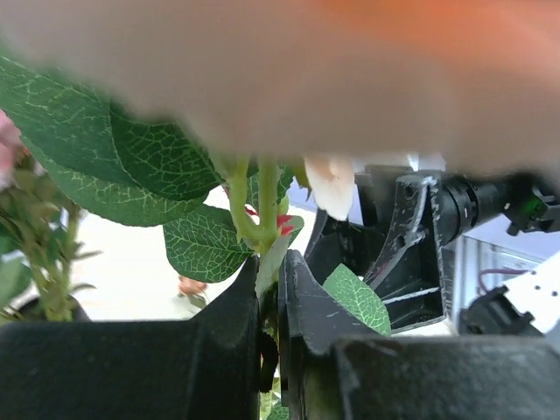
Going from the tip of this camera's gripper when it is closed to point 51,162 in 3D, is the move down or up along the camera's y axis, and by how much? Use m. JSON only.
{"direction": "up", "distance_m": 0.033}

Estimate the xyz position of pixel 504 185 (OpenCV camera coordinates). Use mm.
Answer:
(192, -21, 322)

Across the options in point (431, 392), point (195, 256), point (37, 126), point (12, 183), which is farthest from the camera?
point (12, 183)

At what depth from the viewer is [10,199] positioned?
0.277 meters

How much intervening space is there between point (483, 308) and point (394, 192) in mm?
356

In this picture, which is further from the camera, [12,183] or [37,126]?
[12,183]

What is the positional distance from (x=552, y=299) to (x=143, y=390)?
22.61 inches

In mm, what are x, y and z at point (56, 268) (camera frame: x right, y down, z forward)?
(-197, 51, 329)

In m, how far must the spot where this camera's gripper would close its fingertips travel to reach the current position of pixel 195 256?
0.031

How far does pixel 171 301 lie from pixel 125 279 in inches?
4.05

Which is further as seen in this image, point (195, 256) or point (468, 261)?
point (468, 261)

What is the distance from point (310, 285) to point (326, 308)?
1.6 centimetres

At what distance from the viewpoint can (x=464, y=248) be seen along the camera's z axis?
807 millimetres

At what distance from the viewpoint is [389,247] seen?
0.249m

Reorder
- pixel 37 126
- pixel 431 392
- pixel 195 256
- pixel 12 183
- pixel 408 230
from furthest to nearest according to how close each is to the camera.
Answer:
pixel 12 183 → pixel 408 230 → pixel 195 256 → pixel 37 126 → pixel 431 392

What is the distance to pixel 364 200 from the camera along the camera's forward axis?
0.315 metres

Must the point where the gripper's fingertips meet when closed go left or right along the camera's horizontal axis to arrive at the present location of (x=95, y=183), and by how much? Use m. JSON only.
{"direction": "left", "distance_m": 0.054}

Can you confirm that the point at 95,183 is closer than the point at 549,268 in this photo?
Yes

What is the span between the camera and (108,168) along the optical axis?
11.0 centimetres

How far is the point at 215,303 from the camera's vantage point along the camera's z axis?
3.67 inches

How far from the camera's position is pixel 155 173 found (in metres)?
0.113

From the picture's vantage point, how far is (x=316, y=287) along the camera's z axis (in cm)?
10.4

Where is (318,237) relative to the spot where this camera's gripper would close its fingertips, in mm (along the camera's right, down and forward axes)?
(33, 3, 165)

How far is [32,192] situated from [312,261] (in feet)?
0.719

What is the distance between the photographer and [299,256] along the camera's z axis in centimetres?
13.3

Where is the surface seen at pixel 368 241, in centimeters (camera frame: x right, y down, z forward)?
(7.2, 2.6, 30.8)
